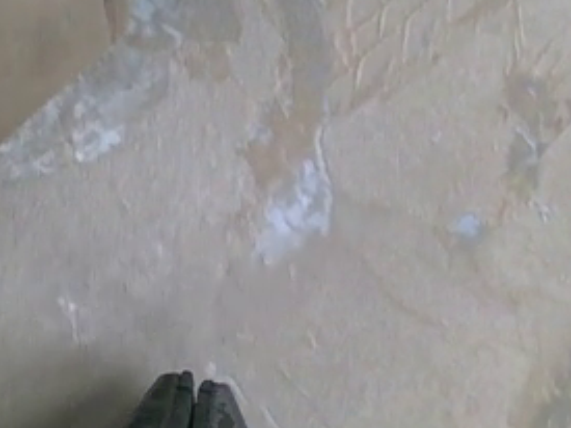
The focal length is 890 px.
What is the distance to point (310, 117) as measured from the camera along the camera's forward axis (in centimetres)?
17.8

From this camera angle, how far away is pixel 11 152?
0.14m

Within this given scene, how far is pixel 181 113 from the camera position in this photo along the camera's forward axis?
0.16 m

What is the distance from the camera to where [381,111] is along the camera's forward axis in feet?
0.62

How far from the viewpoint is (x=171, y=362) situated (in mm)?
160

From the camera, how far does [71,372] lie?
148 mm

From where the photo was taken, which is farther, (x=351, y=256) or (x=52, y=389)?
(x=351, y=256)

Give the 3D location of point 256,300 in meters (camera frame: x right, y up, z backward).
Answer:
(-0.006, -0.017, -0.170)

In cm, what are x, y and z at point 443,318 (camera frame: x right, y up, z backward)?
(3.5, -2.4, -19.9)

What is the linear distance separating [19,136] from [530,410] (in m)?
0.14

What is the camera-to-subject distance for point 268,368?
6.77 inches

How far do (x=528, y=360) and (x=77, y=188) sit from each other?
121 mm

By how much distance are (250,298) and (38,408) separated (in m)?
0.04

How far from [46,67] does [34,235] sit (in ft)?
0.16

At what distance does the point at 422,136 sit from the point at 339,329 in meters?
0.05

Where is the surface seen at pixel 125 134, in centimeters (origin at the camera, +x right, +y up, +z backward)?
(-2.8, 1.4, -15.4)

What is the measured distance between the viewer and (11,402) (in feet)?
0.47

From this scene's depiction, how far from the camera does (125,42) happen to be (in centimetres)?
15.4

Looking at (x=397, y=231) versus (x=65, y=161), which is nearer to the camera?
(x=65, y=161)

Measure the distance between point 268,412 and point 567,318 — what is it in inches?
3.59
